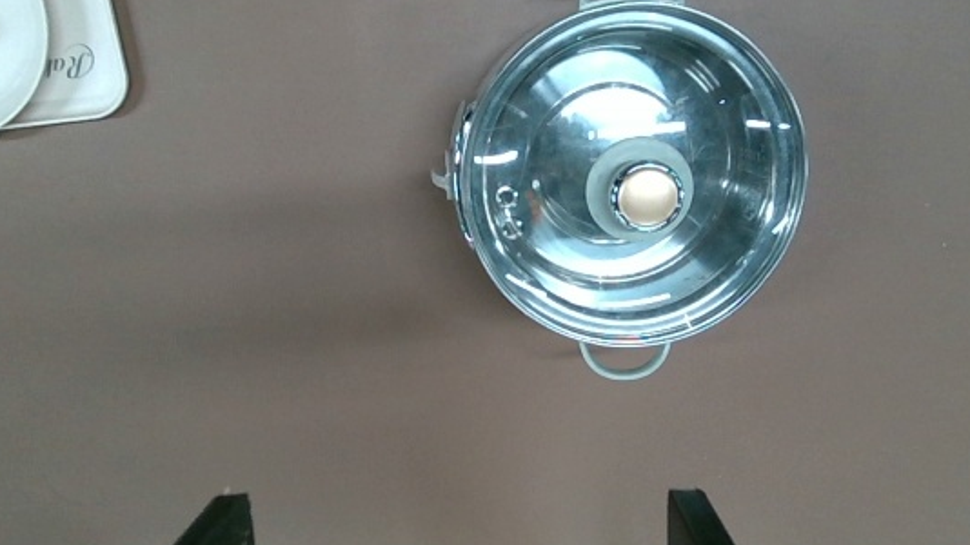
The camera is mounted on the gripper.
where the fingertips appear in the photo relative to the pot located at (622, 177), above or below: below
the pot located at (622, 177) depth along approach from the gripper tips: 0.29 m
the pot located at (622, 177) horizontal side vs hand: right
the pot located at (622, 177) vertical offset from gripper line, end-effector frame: up by 0.07 m
